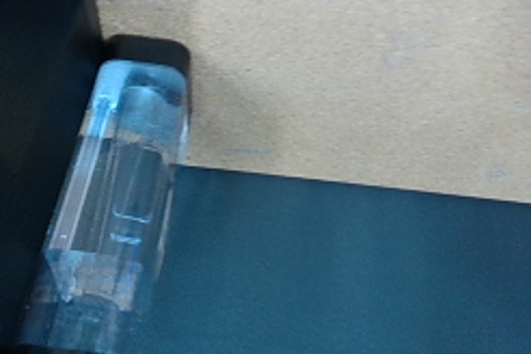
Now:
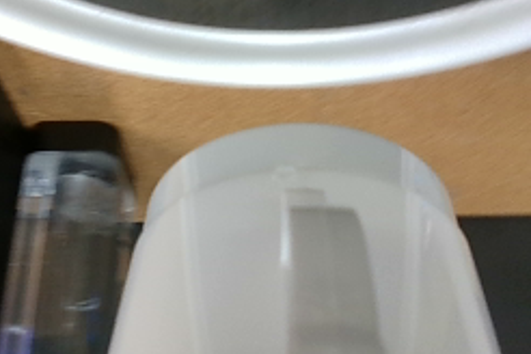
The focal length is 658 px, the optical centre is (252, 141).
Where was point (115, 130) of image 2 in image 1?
[187, 52]
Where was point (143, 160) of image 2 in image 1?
[205, 93]
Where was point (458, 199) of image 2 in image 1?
[503, 178]
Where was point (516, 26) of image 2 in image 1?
out of view
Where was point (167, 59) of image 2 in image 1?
out of view
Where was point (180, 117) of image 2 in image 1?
[252, 46]
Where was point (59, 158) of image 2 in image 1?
[132, 69]
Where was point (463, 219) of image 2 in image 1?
[502, 203]
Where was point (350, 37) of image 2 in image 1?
out of view
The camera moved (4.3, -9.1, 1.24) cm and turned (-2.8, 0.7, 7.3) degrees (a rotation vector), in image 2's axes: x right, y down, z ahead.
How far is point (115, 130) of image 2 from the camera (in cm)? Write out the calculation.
Same point in image 1: (187, 52)
Lens distortion: small
Corrected for the turn = (187, 52) rotated by (2.8, -0.7, -7.3) degrees = (165, 29)
Parallax in y = 29 − 130 = -101 px
Pixels from centre = 29 − 141 = -112 px
Depth = (focal length × move down − pixels from centre × move ahead) / parallax = (658 × (-9.1) − (-112) × 1.24) / (-101) = (-5987.8 − (-138.88)) / (-101) = -5848.92 / (-101) = 57.9 cm
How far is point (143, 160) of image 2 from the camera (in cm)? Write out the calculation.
Same point in image 1: (205, 93)
Lens distortion: small
Corrected for the turn = (205, 93) rotated by (2.8, -0.7, -7.3) degrees = (189, 67)
Parallax in y = 67 − 160 = -93 px
Pixels from centre = 67 − 141 = -74 px
Depth = (focal length × move down − pixels from centre × move ahead) / parallax = (658 × (-9.1) − (-74) × 1.24) / (-93) = (-5987.8 − (-91.76)) / (-93) = -5896.04 / (-93) = 63.4 cm
